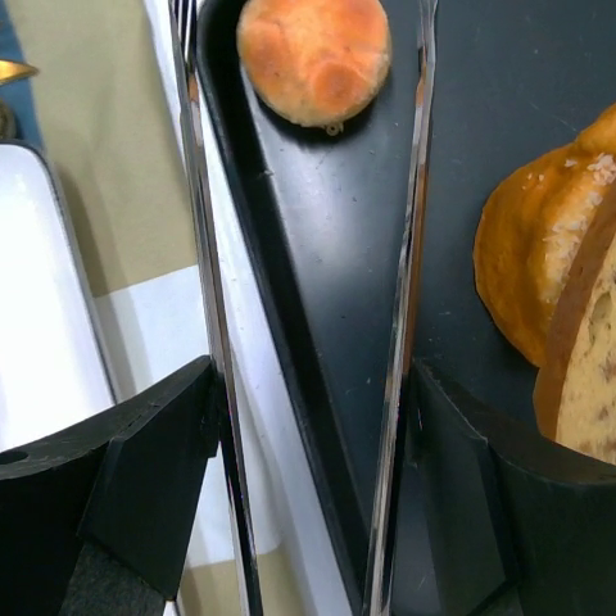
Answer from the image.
Because of the black rectangular tray at <530, 69>, which side of the frame is the risky lane, left or right? Return JSON. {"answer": "right"}
Pulling the orange-brown rounded loaf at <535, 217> toward the side edge of the photo it's farthest from: right or left? Return JSON. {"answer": "left"}
